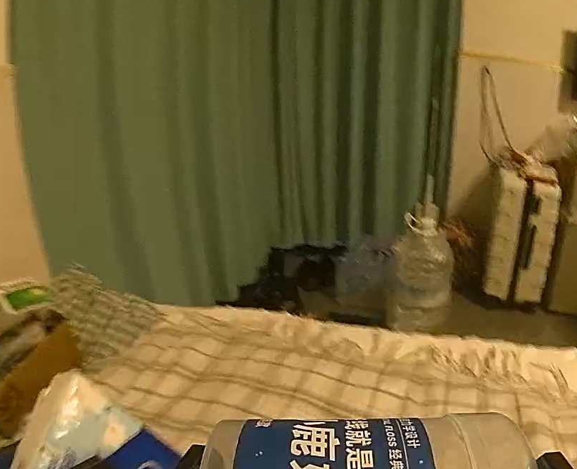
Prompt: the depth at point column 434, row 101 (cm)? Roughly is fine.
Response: 210 centimetres

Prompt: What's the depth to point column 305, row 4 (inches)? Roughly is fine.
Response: 83 inches

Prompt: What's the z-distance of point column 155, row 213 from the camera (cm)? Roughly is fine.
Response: 143 centimetres

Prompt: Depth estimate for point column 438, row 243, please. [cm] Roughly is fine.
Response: 168 centimetres

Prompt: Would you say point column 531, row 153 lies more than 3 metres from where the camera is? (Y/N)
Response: N

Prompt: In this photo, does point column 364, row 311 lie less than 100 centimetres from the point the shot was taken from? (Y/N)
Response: N

